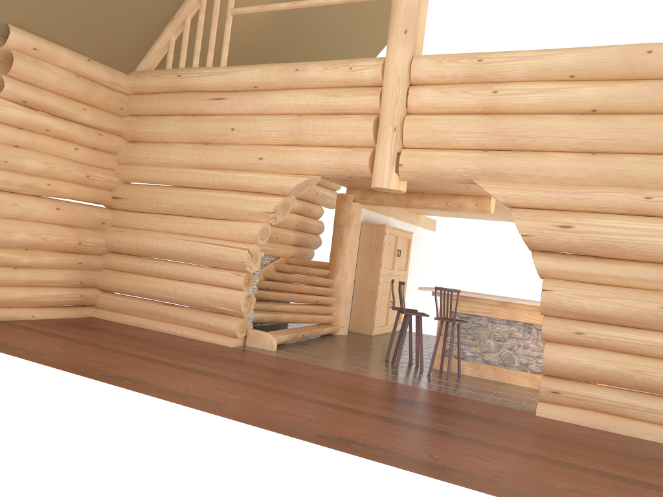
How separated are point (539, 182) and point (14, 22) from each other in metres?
7.74

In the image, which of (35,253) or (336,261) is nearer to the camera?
(35,253)

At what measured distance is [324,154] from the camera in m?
8.41

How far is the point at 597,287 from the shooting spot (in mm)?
6698

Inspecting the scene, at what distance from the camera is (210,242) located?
922cm

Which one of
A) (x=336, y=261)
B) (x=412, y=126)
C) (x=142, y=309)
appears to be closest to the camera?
(x=412, y=126)

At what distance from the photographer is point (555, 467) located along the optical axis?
493cm

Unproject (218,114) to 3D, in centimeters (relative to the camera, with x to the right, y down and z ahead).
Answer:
(-188, -222, 955)

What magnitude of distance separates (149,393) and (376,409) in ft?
7.73

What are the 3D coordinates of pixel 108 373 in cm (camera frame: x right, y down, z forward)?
(-245, 138, 630)

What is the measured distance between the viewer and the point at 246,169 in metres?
9.11

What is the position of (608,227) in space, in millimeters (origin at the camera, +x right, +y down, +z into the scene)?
(3190, -242, 6602)

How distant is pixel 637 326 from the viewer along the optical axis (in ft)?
21.4

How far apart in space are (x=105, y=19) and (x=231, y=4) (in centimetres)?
204

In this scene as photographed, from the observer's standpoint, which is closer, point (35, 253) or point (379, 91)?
point (379, 91)

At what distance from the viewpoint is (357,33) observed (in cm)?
1368

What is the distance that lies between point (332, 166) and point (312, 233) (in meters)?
5.07

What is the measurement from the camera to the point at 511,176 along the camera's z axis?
7226mm

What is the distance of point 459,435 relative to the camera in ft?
18.2

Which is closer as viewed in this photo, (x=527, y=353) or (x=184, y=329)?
(x=527, y=353)

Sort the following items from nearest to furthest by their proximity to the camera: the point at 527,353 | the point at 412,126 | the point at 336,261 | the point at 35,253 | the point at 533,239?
1. the point at 533,239
2. the point at 412,126
3. the point at 527,353
4. the point at 35,253
5. the point at 336,261

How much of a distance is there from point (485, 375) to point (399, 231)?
196 inches

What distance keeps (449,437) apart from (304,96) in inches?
214
